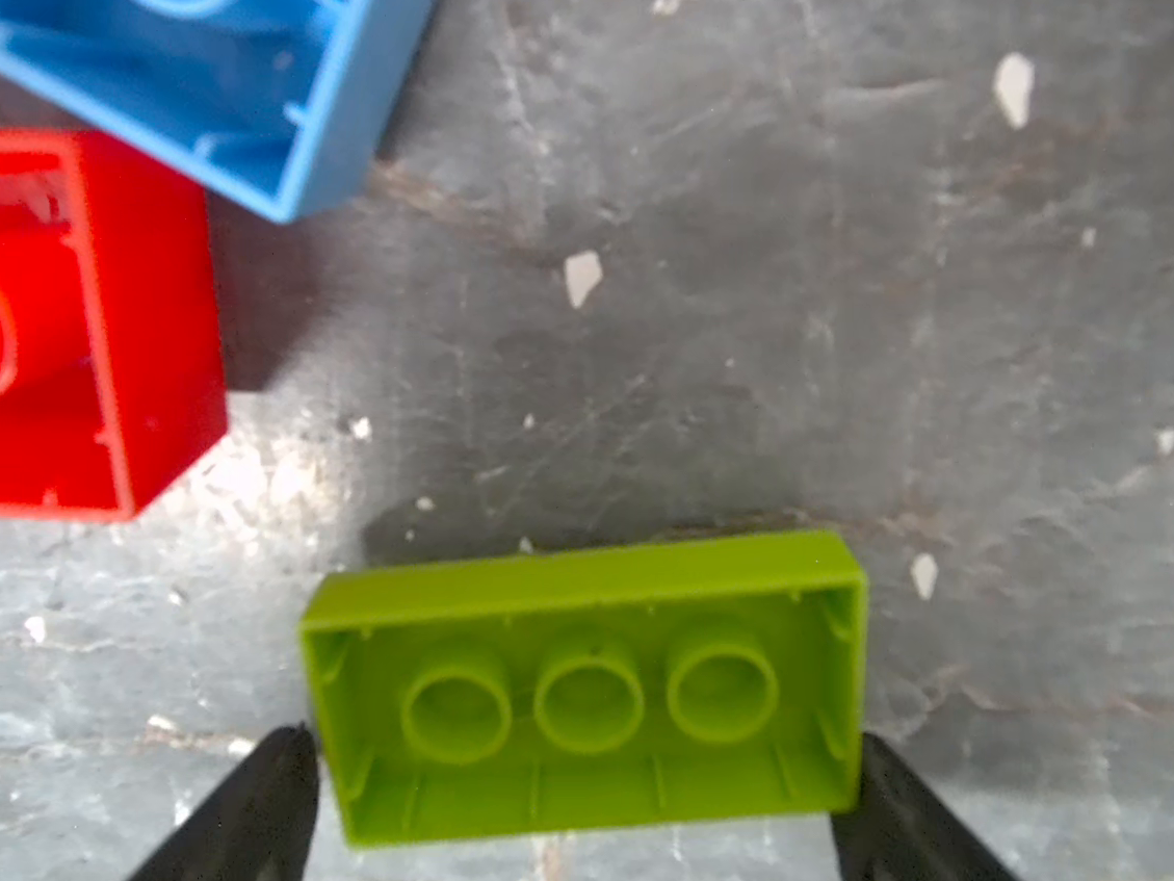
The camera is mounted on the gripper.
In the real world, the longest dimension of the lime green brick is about 6.3 centimetres.
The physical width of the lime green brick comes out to 3.3 centimetres.
